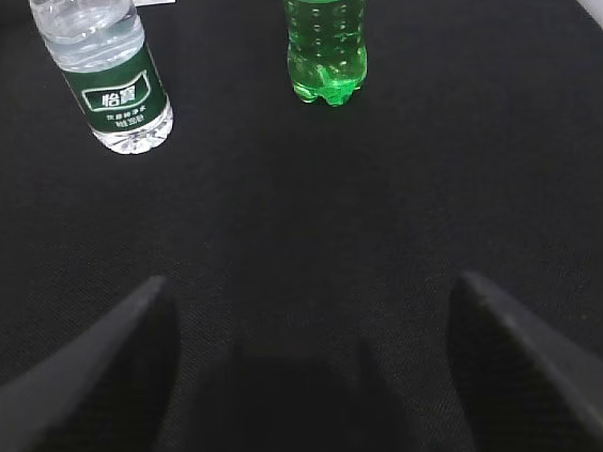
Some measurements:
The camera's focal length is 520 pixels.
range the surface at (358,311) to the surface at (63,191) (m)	0.156
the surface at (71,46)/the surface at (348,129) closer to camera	surface at (71,46)
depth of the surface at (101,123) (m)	0.250
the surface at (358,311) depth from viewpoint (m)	0.217
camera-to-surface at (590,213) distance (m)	0.235
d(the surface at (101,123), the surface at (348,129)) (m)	0.121
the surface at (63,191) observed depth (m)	0.262
